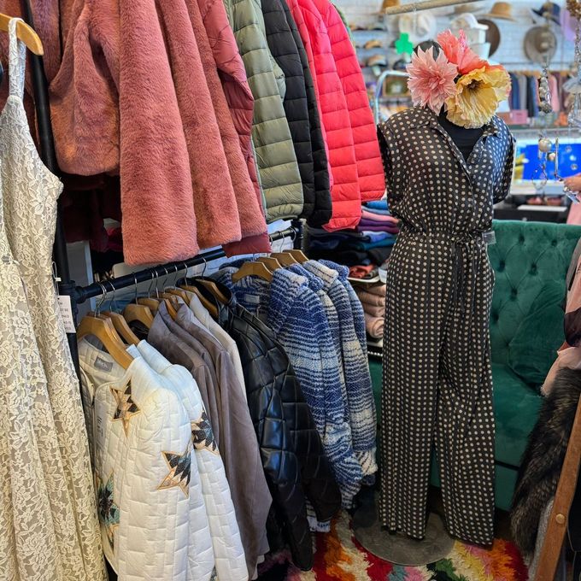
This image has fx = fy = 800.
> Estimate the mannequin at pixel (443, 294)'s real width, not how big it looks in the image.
About 0.35 metres
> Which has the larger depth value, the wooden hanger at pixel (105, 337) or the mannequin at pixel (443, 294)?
The mannequin
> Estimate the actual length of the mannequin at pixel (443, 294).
About 1.79 metres
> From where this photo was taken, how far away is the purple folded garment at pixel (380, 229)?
About 3.44 metres
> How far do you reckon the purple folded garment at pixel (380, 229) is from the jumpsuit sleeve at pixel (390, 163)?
About 0.72 metres
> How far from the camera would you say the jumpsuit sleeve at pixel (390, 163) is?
About 2.74 metres
